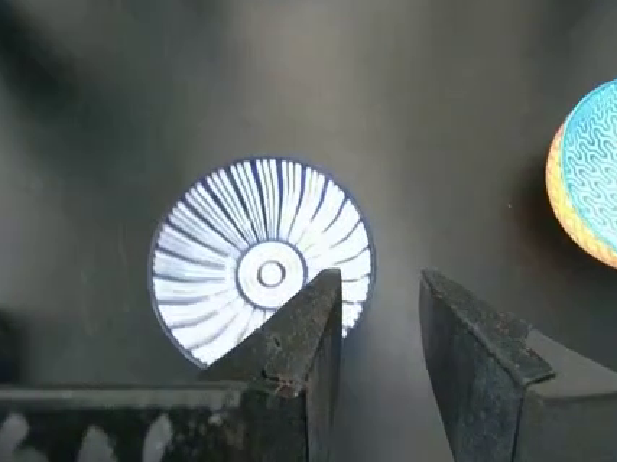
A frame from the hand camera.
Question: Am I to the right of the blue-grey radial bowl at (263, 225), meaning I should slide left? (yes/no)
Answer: yes

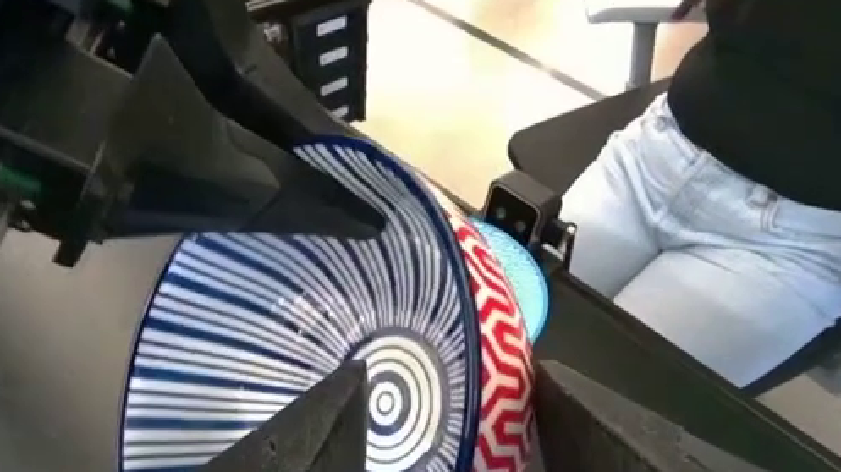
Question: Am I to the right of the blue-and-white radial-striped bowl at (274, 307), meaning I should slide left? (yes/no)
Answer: yes

